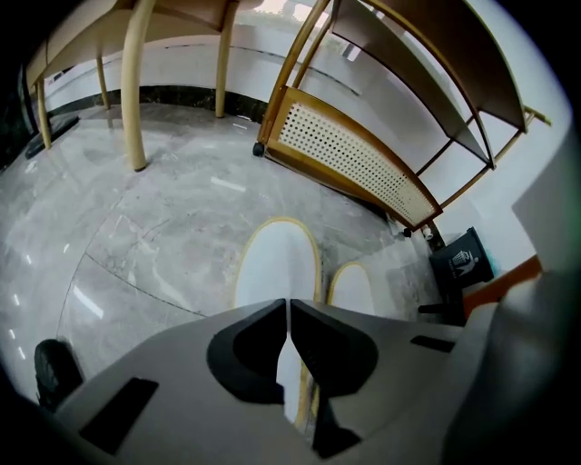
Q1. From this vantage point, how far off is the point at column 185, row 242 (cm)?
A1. approximately 17.4 centimeters

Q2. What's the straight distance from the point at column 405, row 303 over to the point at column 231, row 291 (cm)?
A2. approximately 44.1 centimeters

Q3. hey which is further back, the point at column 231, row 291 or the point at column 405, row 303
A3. the point at column 405, row 303

